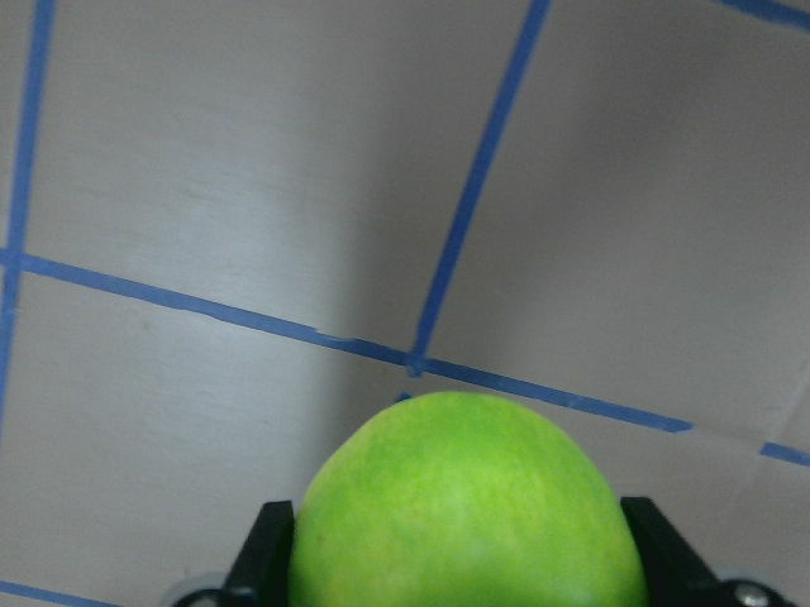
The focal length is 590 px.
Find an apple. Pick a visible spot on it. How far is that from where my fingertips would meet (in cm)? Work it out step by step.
Where the fingertips would meet: at (453, 516), depth ≈ 16.0 cm
Apple: at (460, 500), depth ≈ 13.2 cm
Forward = object depth - fingertip depth = 13.2 - 16.0 = -2.8 cm
Right of the fingertips ≈ -0.1 cm
Down from the fingertips ≈ -1.4 cm
Total distance = √(forward² + right² + down²) = √((-2.8)² + (-0.1)² + (-1.4)²) = 3.1 cm
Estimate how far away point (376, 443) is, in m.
0.15
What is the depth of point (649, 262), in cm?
34.2
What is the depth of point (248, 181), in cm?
32.2
